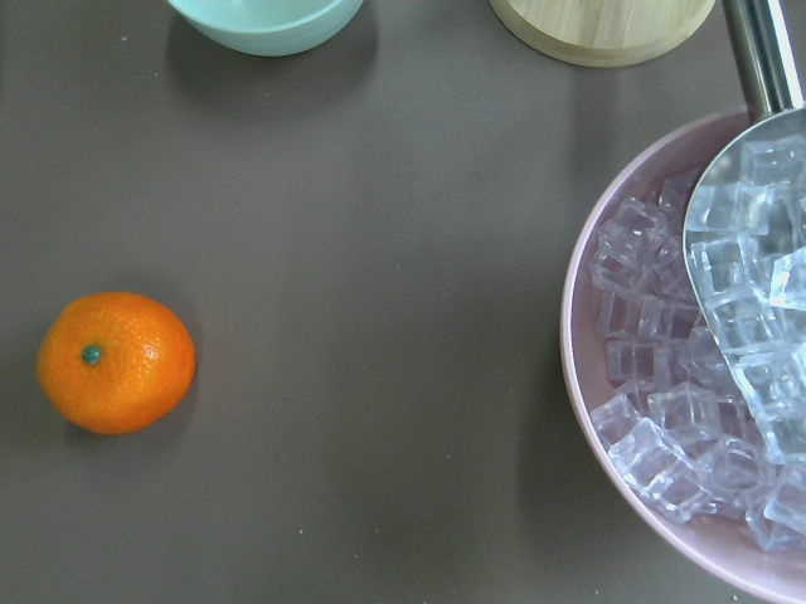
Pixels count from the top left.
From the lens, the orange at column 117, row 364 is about 28.1 cm away.
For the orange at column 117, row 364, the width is 7.2 cm.
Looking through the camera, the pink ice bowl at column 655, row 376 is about 28.3 cm away.
